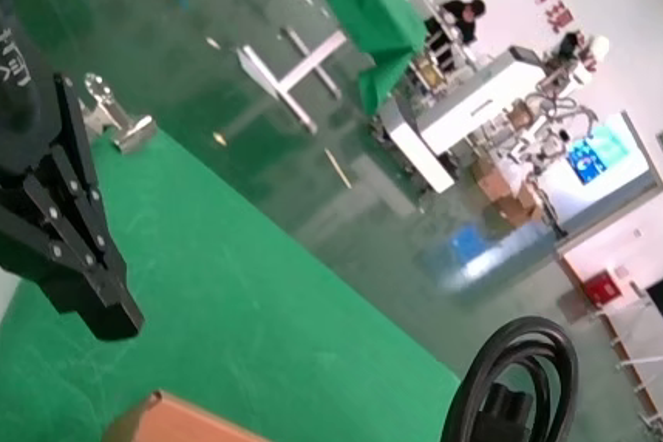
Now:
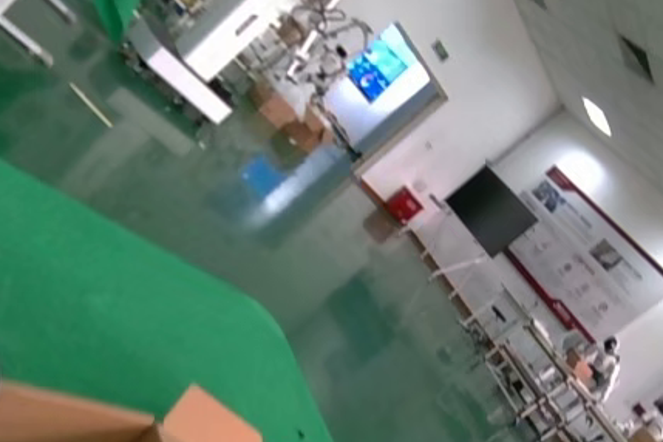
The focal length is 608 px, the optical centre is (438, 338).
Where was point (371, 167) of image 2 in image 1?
[575, 247]
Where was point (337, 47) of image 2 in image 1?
[561, 131]
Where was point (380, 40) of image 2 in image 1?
[604, 127]
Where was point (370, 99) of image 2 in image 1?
[584, 181]
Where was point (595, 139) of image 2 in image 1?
out of view
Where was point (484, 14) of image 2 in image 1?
out of view
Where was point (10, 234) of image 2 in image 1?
[268, 287]
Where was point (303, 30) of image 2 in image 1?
[532, 114]
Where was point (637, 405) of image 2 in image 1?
out of view
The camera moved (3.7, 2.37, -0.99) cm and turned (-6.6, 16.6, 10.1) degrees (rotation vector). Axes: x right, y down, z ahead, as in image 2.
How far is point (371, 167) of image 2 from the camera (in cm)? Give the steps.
Match in image 1: (575, 247)
Lens distortion: small
Without the rotation = (575, 247) rotated by (6.6, -16.6, -10.1) degrees = (374, 169)
Disparity in x = 374 - 371 = 3 px, too small to triangulate
Depth by eye ≈ 561.2 cm
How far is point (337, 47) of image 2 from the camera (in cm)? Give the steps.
Match in image 1: (561, 131)
Lens distortion: small
Without the rotation = (561, 131) rotated by (6.6, -16.6, -10.1) degrees = (339, 48)
Disparity in x = 339 - 337 = 2 px, too small to triangulate
Depth by eye ≈ 524.4 cm
